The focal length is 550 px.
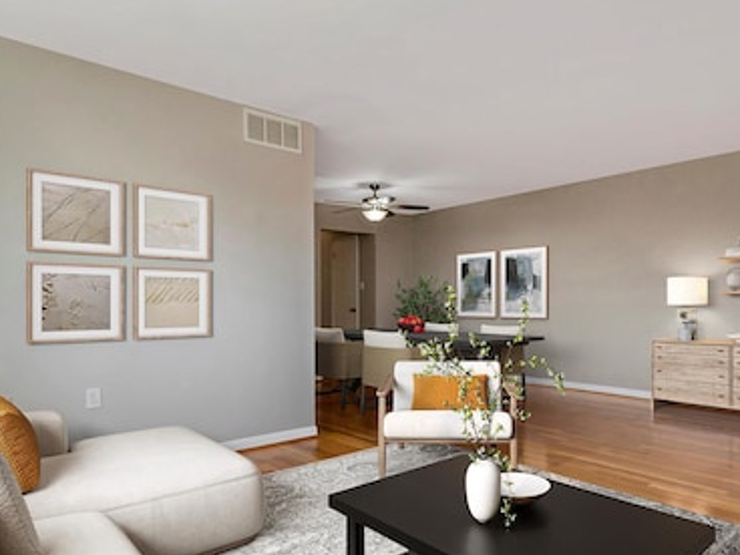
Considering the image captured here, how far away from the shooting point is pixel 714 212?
18.1ft

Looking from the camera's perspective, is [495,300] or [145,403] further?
[495,300]

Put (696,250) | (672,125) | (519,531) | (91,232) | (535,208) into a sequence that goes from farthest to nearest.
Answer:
(535,208) > (696,250) > (672,125) > (91,232) > (519,531)

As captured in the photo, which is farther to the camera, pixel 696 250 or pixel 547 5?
pixel 696 250

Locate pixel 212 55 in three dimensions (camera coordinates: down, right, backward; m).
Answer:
(-1.37, -0.95, -3.61)

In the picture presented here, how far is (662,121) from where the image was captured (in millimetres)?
4480

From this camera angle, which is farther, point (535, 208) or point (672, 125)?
point (535, 208)

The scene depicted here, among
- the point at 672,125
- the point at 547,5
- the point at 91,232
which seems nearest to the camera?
the point at 547,5

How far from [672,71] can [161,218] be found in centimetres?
362

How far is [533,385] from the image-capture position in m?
7.13

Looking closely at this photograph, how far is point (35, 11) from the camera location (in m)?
3.22

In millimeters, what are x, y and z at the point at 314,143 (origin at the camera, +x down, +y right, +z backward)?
(-1234, -474, -5269)

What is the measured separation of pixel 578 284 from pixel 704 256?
1649mm

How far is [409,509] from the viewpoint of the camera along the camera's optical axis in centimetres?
204

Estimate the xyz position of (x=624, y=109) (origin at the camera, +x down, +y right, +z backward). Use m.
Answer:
(-1.34, 2.06, -4.25)

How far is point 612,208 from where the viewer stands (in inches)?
258

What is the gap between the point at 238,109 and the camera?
4443 mm

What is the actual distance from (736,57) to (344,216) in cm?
617

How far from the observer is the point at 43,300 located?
365 centimetres

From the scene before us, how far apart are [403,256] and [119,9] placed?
663 cm

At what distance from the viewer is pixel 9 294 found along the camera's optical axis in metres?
3.55

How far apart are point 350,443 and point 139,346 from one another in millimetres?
1718

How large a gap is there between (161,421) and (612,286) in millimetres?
5184
